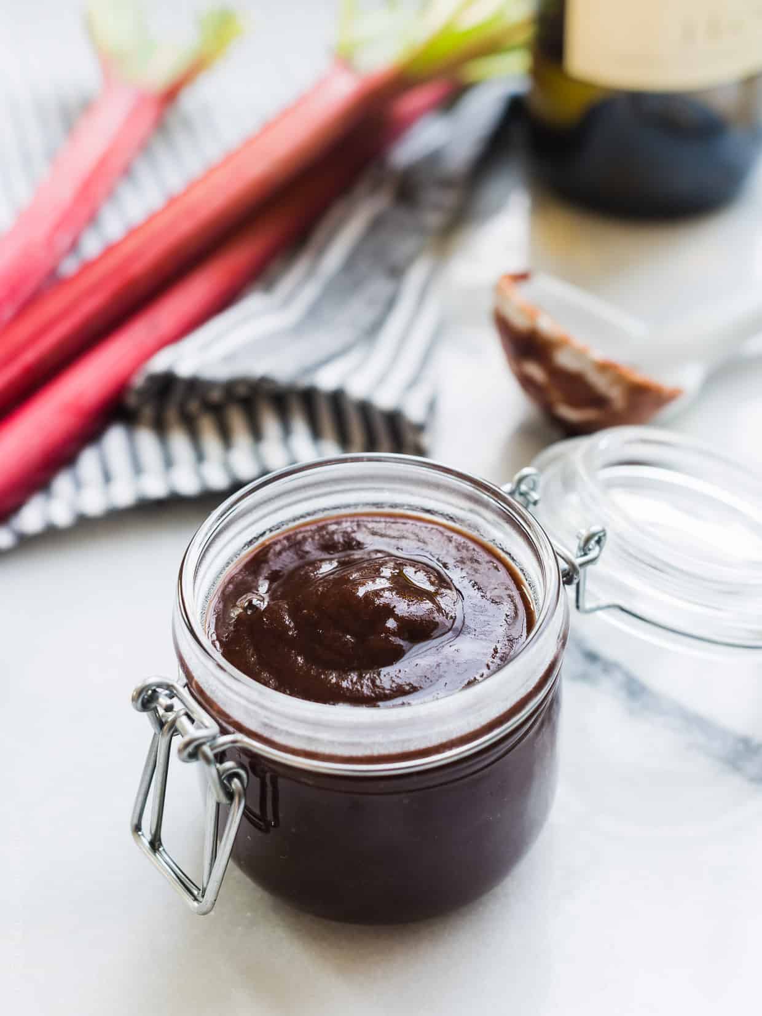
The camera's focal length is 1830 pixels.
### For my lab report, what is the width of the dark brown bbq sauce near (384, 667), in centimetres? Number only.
7.7

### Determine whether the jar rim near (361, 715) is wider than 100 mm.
No

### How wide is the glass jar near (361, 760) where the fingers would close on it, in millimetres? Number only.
95

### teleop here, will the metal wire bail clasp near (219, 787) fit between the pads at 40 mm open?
Yes

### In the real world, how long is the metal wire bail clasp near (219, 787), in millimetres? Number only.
53

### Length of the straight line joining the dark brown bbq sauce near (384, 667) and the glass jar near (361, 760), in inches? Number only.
1.1

